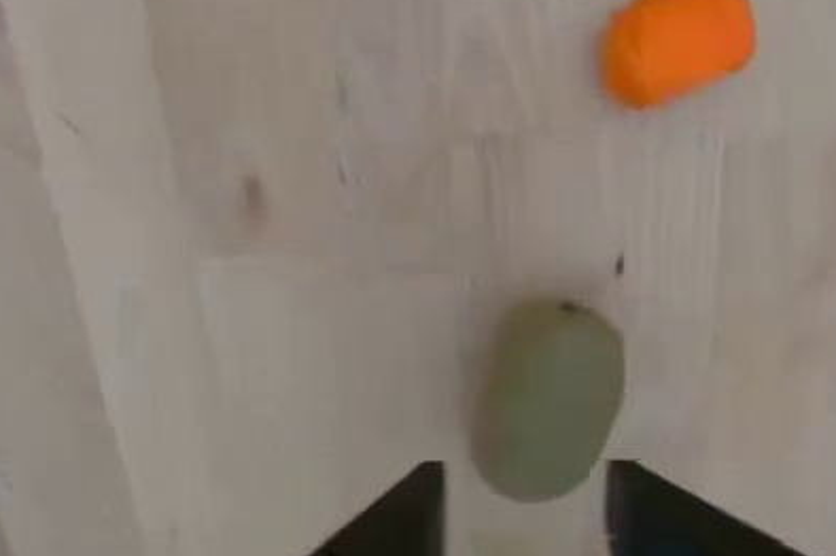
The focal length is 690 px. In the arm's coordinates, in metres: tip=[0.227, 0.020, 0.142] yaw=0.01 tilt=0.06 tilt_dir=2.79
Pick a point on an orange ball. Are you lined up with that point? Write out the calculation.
Orange ball: at (677, 41)
Going straight down, the gripper lands at: (512, 286)
Error right in the picture ≈ 0.043 m
Error up in the picture ≈ 0.078 m
Picture right, in the arm's axes = (cos(yaw), sin(yaw)) = (cos(0.01), sin(0.01)) = (1.000, 0.010)
Picture up, in the arm's axes = (-sin(yaw), cos(yaw)) = (-0.010, 1.000)
Move = error right × picture right + error up × picture up = 0.043 × (1.000, 0.010) + 0.078 × (-0.010, 1.000) = (0.042, 0.078) m
Goal = tip + move = (0.227, 0.020) + (0.042, 0.078) = (0.269, 0.098) m
Distance to move = √(0.042² + 0.078²) = 0.089 m
Lined up (within 0.02 m)? 0.089 ≥ 0.02, so no
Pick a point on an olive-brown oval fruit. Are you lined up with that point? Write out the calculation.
Olive-brown oval fruit: at (548, 400)
Going straight down, the gripper lands at: (512, 286)
Error right in the picture ≈ 0.012 m
Error up in the picture ≈ -0.027 m
Picture right, in the arm's axes = (cos(yaw), sin(yaw)) = (cos(0.01), sin(0.01)) = (1.000, 0.010)
Picture up, in the arm's axes = (-sin(yaw), cos(yaw)) = (-0.010, 1.000)
Move = error right × picture right + error up × picture up = 0.012 × (1.000, 0.010) + (-0.027) × (-0.010, 1.000) = (0.012, -0.027) m
Goal = tip + move = (0.227, 0.020) + (0.012, -0.027) = (0.239, -0.007) m
Distance to move = √(0.012² + (-0.027)²) = 0.030 m
Lined up (within 0.02 m)? 0.030 ≥ 0.02, so no
